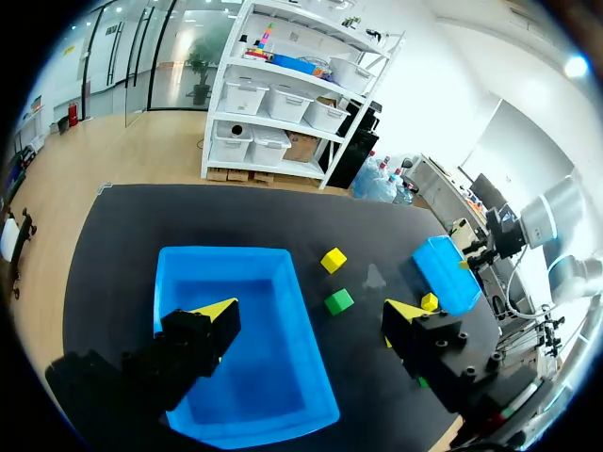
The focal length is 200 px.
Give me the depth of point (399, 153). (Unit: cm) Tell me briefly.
The camera sees point (399, 153) at a depth of 256 centimetres.
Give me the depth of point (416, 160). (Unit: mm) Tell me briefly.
Point (416, 160) appears at a camera distance of 2729 millimetres.
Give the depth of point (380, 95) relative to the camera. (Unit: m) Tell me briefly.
The distance from the camera to point (380, 95) is 1.80 metres.
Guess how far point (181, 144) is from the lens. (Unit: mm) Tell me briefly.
In this image, the depth of point (181, 144) is roughly 1558 millimetres.
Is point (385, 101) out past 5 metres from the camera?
No
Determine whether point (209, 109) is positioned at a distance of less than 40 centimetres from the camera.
No
